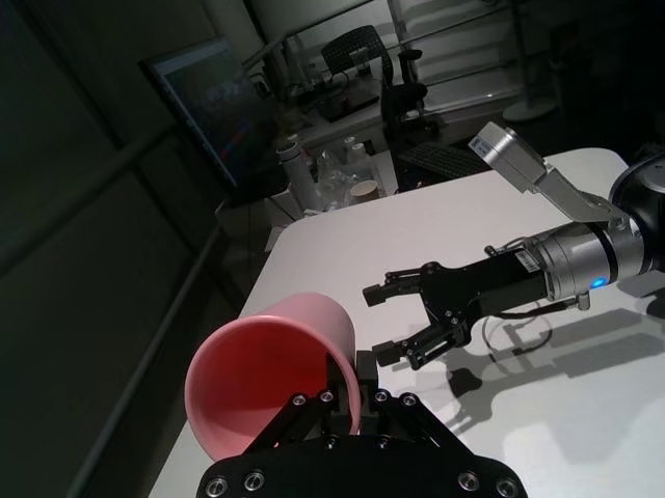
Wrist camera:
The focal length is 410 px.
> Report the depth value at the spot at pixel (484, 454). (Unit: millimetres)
Estimated at 341 millimetres.
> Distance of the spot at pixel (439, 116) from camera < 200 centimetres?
Nope
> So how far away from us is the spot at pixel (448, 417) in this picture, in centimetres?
It's 38.0 centimetres away.
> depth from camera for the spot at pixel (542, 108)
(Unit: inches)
104.8 inches or so.
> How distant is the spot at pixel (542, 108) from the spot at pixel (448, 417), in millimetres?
That's roughly 2838 millimetres.
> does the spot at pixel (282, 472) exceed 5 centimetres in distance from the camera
Yep
